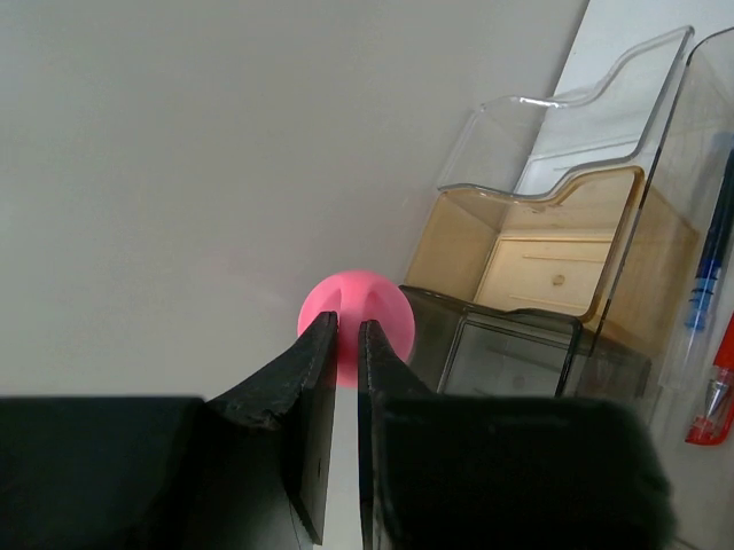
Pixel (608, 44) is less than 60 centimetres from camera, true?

yes

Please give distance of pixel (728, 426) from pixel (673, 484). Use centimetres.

3.4 centimetres

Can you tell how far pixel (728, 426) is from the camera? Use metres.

0.190 metres

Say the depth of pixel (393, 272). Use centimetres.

33.5 centimetres

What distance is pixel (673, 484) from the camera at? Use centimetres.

19.8 centimetres

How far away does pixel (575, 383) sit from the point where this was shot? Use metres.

0.194 metres

